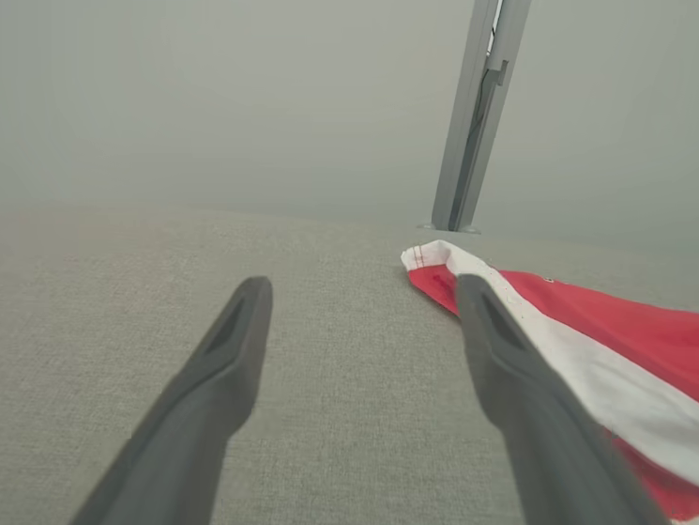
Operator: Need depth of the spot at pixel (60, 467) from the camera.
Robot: Depth: 202 millimeters.
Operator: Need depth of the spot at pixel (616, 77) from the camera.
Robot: Depth: 613 millimeters.
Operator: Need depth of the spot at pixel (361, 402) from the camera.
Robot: Depth: 240 millimeters.
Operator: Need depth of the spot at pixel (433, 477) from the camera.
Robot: Depth: 207 millimeters.
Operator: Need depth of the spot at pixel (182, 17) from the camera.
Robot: Depth: 596 millimeters.
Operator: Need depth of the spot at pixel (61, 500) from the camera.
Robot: Depth: 190 millimeters.
